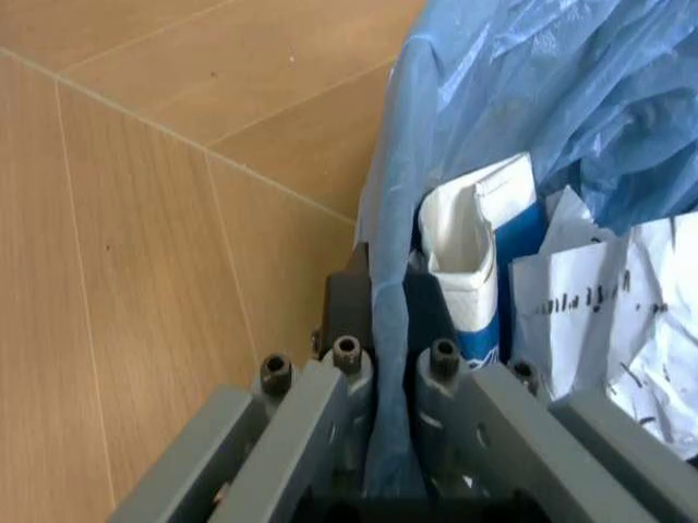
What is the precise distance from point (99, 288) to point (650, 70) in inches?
17.09

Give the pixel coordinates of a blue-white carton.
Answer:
(474, 271)

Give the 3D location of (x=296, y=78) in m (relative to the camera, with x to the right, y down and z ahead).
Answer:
(-0.055, -0.156, 0.394)

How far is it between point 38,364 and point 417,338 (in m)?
0.383

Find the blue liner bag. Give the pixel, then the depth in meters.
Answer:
[513,97], 0.175 meters

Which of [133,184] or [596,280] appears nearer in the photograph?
[596,280]

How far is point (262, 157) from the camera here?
0.372m

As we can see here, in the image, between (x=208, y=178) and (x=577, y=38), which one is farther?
(x=208, y=178)

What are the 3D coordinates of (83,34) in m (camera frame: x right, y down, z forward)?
(-0.306, -0.202, 0.409)

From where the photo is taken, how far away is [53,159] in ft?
1.228

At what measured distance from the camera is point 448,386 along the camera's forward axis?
0.089 metres

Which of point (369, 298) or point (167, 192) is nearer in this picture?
point (369, 298)

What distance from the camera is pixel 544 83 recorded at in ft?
0.574

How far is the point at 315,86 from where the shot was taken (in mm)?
391

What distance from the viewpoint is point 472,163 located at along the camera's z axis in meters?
0.185

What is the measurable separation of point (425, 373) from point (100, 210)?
388mm

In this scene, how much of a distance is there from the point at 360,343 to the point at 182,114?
14.40 inches

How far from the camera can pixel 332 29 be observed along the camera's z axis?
16.08 inches

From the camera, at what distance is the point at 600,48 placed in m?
0.169
